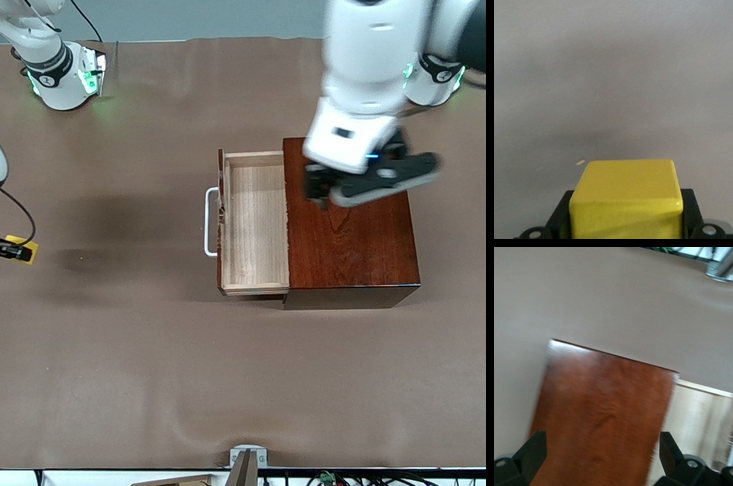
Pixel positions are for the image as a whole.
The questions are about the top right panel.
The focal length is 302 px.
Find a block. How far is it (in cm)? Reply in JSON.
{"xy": [626, 213], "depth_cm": 13.1}
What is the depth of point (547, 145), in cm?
31.5
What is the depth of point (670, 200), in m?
0.132
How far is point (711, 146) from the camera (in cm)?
31.8
